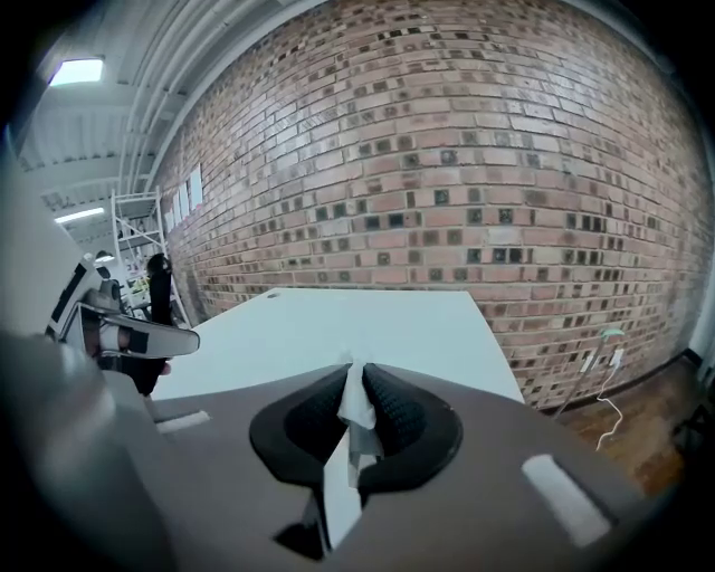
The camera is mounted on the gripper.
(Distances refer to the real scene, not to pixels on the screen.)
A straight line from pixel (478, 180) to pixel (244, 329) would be 782 mm long.
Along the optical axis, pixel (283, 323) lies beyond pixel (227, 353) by 121 mm.
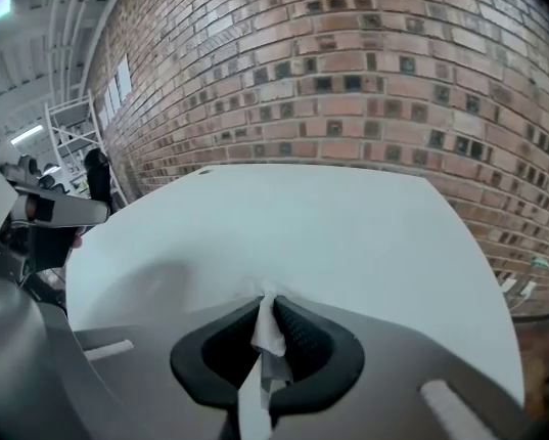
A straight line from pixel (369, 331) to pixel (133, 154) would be 1660 mm long.
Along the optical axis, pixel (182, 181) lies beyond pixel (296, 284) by 349 mm.
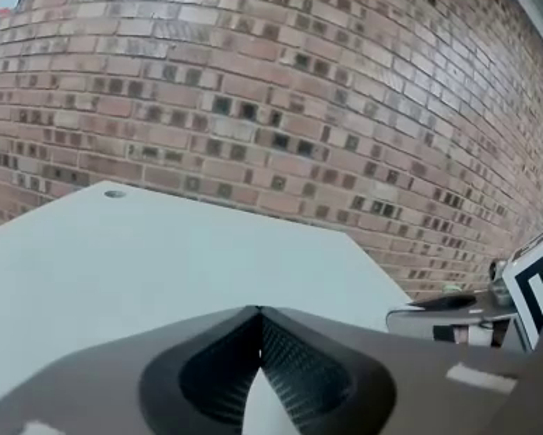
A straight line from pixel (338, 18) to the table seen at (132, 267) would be 810 mm long.
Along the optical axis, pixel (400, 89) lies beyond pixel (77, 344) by 432 mm.
